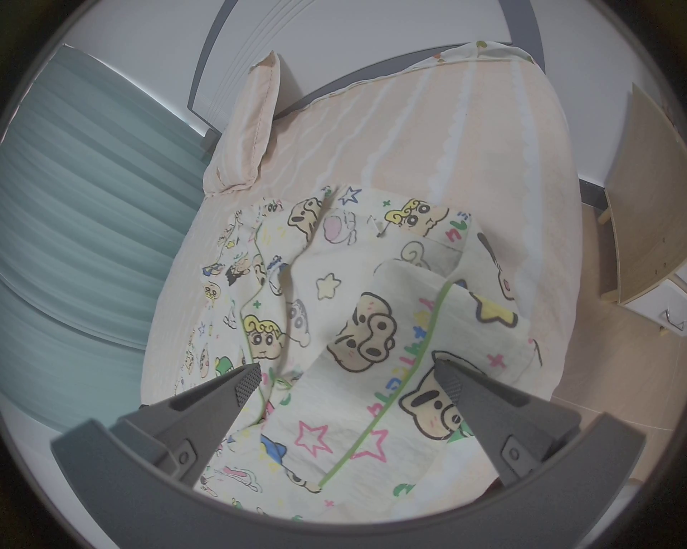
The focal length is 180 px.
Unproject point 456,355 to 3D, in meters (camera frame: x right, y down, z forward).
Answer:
(0.054, 0.038, 0.076)

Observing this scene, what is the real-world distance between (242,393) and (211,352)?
21.9cm

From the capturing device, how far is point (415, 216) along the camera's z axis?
5.32 inches

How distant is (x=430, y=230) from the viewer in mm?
125

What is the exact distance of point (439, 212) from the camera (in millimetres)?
126

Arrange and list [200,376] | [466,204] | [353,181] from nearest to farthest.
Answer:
[466,204] → [353,181] → [200,376]

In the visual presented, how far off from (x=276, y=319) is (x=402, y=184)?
0.170 metres

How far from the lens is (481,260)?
91 mm

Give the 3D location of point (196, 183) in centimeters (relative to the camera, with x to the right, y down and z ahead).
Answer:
(-117.0, -72.7, 114.1)

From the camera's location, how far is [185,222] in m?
1.125

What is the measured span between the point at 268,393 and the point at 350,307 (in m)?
0.104

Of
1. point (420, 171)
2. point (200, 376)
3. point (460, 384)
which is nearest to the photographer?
point (460, 384)

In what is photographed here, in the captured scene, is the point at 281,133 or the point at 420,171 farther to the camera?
the point at 281,133

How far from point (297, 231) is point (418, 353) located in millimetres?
153

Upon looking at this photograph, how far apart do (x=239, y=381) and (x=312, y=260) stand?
11.6 centimetres

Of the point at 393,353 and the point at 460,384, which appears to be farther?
the point at 393,353

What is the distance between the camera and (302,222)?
179mm

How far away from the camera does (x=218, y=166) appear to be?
0.473m

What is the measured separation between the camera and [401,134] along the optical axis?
184 mm

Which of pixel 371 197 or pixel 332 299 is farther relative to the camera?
pixel 371 197

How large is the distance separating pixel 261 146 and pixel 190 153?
1301 millimetres

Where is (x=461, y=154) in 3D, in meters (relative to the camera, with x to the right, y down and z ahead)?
(0.110, -0.111, 0.134)

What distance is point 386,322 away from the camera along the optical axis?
9.3cm
